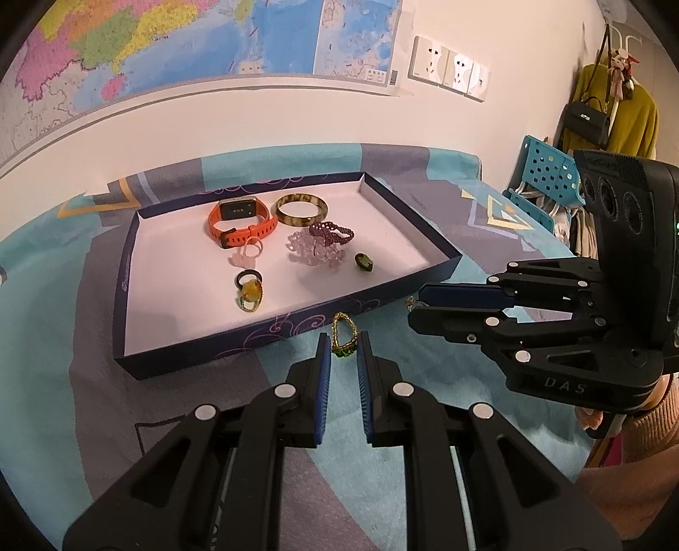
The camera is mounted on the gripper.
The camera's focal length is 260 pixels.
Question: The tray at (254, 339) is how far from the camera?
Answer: roughly 16cm

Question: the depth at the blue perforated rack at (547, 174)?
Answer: roughly 62cm

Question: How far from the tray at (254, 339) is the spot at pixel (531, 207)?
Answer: roughly 93cm

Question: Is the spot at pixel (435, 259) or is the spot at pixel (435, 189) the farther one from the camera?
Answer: the spot at pixel (435, 189)

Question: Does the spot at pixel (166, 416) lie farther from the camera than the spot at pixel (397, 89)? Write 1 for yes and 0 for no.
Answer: 0

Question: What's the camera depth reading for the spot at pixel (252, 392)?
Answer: roughly 15cm

